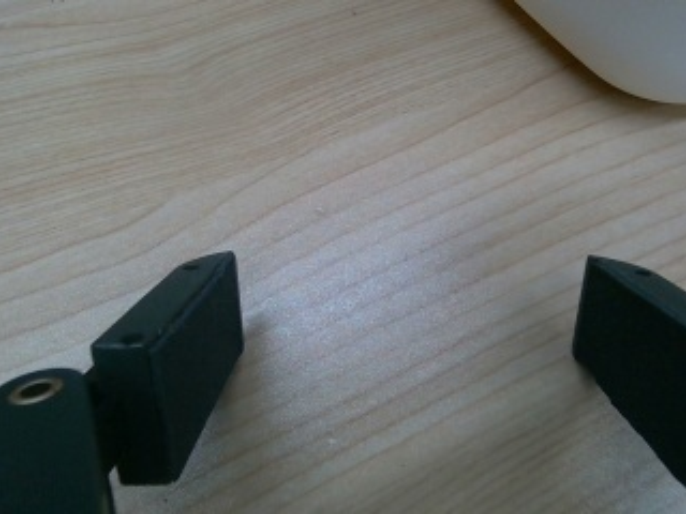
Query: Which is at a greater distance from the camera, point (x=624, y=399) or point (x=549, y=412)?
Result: point (x=549, y=412)
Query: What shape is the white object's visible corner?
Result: Smoothly rounded
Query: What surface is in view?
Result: It is a light wood-grain surface.
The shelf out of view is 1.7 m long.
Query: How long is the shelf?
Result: 1.7 m
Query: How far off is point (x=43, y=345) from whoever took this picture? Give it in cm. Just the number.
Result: 10.7
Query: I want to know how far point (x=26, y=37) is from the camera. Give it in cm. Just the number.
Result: 15.6
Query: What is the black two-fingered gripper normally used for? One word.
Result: Grasping
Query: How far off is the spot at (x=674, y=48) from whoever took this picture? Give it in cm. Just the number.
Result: 11.4
